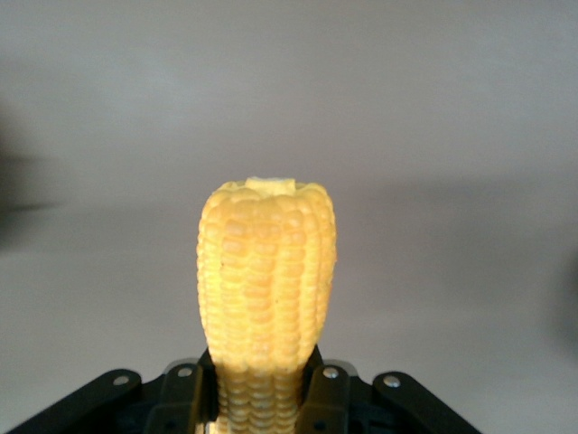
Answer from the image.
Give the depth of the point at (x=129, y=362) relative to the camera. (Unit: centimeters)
About 55.2 cm
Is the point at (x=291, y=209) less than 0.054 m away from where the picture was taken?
No
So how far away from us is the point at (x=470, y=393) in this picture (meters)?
About 0.539 m
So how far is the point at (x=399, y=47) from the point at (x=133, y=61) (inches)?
About 12.9 in
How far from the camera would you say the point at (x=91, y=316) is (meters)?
About 0.531 m
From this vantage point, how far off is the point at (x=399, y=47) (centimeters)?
About 41.3 cm
